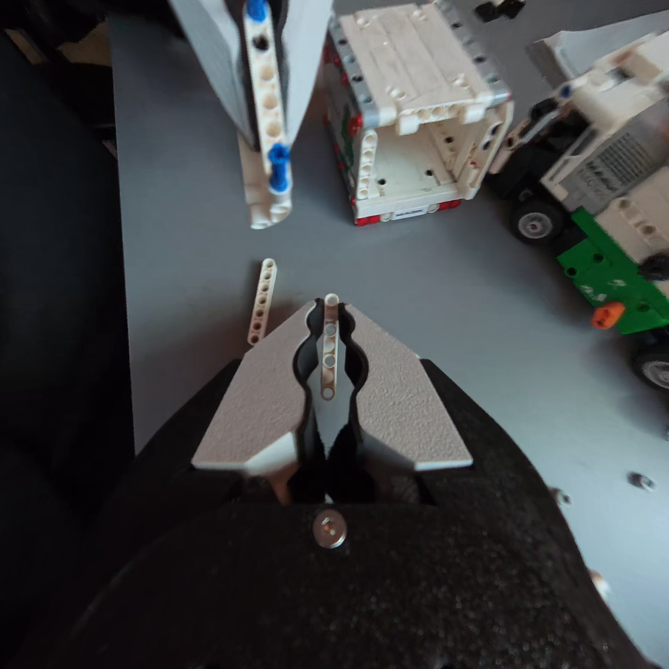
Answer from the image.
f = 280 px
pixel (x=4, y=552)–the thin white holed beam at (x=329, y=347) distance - 204 mm
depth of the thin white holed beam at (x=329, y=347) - 143 mm
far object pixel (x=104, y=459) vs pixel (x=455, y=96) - pixel (x=104, y=459)
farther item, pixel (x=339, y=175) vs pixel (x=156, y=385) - pixel (x=339, y=175)
